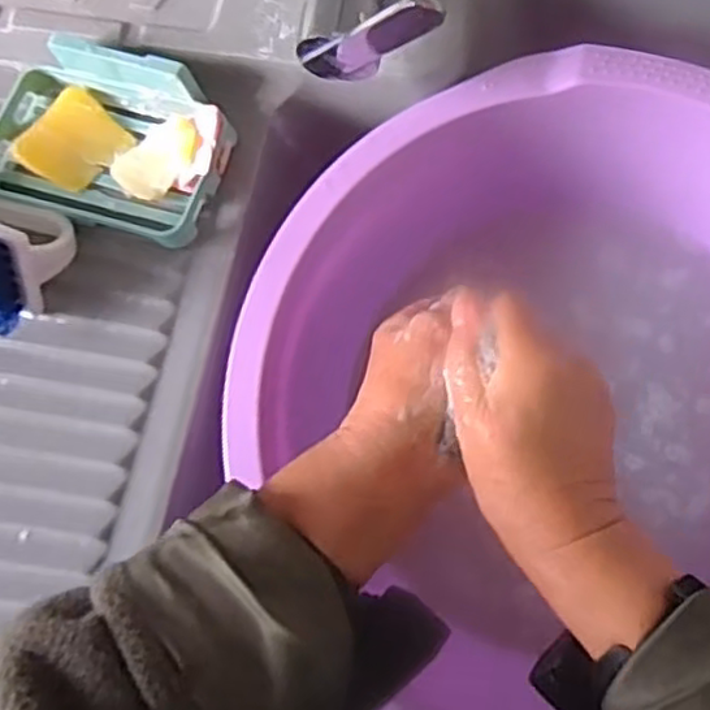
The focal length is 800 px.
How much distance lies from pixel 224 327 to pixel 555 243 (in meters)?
0.263

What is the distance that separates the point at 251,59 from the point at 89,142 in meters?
0.114

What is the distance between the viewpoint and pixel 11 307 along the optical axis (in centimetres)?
51.5

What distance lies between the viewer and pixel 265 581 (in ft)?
1.135

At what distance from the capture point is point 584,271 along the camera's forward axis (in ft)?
2.017

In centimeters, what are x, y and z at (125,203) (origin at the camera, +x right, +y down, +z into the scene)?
(-13.6, -9.8, 53.6)

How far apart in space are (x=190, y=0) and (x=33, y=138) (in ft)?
0.433

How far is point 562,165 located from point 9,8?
38.9 cm

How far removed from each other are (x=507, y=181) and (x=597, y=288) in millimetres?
113

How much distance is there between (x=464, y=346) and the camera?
0.376 metres

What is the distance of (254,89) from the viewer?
0.537 m

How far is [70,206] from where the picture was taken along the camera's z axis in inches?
21.29

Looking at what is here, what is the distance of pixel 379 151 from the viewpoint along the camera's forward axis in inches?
20.06

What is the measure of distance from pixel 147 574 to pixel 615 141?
1.418 ft

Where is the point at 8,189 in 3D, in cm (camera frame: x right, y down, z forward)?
(-20.9, -10.8, 55.6)

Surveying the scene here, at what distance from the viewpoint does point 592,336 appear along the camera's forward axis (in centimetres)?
60.8

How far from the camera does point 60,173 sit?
1.812ft

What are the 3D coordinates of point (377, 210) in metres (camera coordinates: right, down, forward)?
(0.019, -0.099, 0.544)
